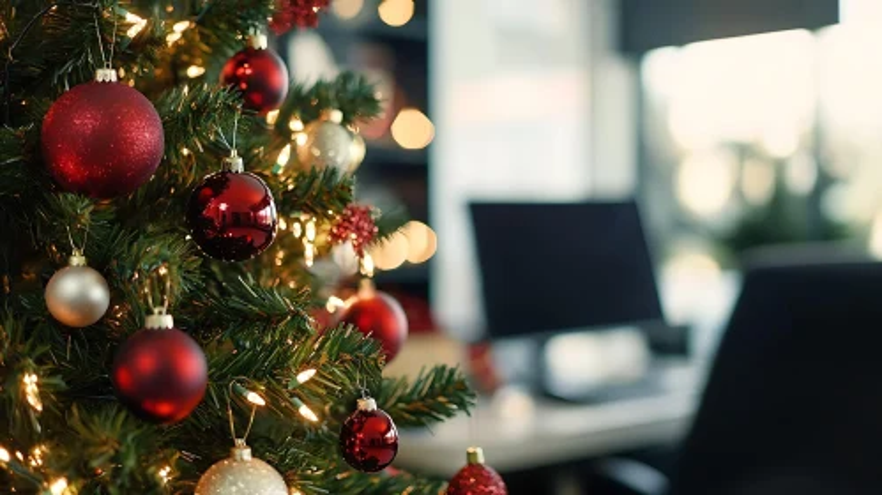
Distance of the ornament hanger loop located at [230, 411] from the lens? (Unit: mm)

1080 mm

the depth at the glittery red bauble located at [103, 140]? (Unit: mm)

1002 mm

Estimate the distance from the camera to the silver glitter ornament located at [76, 294]. (Unit: mm)

1027 mm

Straight-line distance, the silver glitter ornament located at [76, 294] to the glittery red bauble located at [103, 140]? (Unit: mm)

107 mm

If I'm looking through this camera, how far away is pixel [121, 213]? (Unit: mm)

1154 mm

For this image, determine the depth of pixel [244, 391]. (Unit: mm)

1062 mm

Estimate the camera's range to pixel [262, 365]. (Unit: mm)

1072 mm

